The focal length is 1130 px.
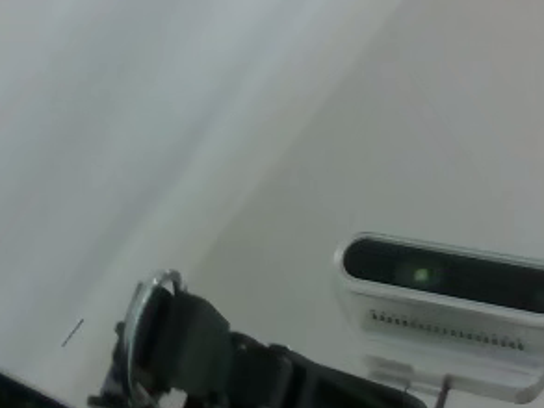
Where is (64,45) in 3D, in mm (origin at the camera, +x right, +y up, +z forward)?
(-150, 116, 819)

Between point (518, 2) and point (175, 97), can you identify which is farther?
point (518, 2)

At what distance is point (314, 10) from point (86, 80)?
492mm

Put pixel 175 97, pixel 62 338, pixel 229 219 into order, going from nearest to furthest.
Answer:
pixel 175 97, pixel 62 338, pixel 229 219

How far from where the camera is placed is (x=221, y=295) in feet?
5.459

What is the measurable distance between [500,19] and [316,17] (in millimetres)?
451

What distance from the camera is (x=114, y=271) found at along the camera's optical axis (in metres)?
1.302

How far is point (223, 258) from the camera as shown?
1.671 m

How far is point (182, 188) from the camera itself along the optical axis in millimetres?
1331

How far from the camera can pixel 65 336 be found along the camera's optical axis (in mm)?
1300

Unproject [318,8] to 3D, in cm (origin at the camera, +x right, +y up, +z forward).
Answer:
(5.2, 22.5, 133.9)

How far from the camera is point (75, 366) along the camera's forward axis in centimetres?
142.3

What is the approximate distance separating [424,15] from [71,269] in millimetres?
773

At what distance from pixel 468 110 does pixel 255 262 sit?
0.377 metres

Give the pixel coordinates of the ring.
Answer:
(149,323)

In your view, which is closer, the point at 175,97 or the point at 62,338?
the point at 175,97

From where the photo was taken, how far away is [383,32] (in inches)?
67.15

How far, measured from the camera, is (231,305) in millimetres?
1662
